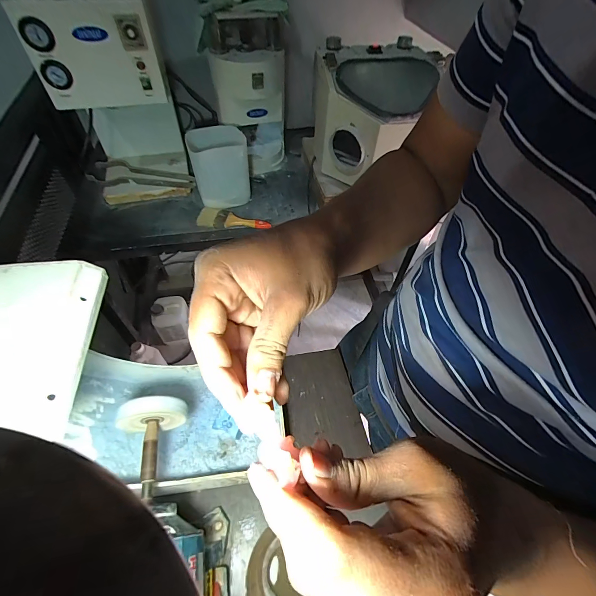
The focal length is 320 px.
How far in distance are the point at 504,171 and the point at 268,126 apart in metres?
0.914

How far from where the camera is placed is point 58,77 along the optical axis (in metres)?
0.652

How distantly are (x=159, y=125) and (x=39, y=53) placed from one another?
0.286 m

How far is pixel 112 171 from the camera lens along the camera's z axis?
927 millimetres

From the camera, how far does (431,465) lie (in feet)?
0.508

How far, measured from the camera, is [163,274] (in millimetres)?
1602

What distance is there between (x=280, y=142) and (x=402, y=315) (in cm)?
89.0

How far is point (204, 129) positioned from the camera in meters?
0.829

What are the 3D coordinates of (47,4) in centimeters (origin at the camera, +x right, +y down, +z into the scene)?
(-44.5, -52.0, 56.2)

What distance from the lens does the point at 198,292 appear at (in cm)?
19.0

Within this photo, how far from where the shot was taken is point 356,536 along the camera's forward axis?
0.400ft

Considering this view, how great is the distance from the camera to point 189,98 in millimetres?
1033

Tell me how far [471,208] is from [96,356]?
1.725 feet

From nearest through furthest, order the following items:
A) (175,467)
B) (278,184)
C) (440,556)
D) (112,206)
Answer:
(440,556) → (175,467) → (112,206) → (278,184)

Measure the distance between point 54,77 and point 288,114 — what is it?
654 mm

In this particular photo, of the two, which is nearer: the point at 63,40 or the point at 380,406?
the point at 380,406

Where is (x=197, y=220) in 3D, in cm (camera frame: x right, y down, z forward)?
(-27.5, -21.2, 86.5)

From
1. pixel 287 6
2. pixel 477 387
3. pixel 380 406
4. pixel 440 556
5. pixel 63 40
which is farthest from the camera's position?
pixel 287 6

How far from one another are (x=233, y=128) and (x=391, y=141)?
417 mm

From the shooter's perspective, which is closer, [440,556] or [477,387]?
[440,556]

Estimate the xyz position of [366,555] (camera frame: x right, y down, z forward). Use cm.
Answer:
(2.5, 9.5, 11.7)

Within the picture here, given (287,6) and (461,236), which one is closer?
(461,236)

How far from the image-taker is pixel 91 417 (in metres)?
0.505
